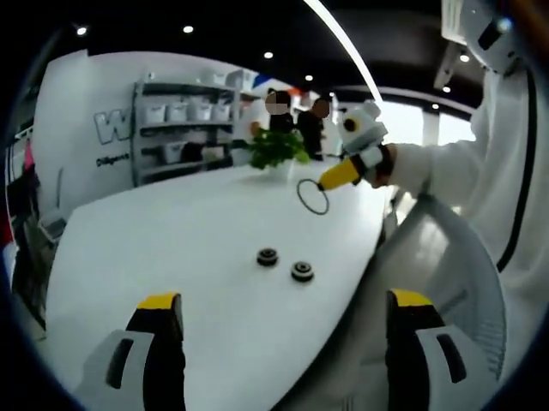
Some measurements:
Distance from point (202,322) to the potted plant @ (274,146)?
The distance from the potted plant @ (274,146) to point (202,322) is 85.2 centimeters.

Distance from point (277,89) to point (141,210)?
The distance from point (141,210) to point (277,89) is 398.9 centimeters.

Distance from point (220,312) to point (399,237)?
The distance from point (399,237) to point (220,312) is 36.5 centimeters.

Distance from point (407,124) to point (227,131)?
The distance from point (227,131) to point (407,124) is 445.2 centimeters.

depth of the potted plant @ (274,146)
In camera coordinates, the potted plant @ (274,146) has a depth of 90.3 centimeters.

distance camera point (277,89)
From the lens, point (277,89) is about 345.4 centimeters away.

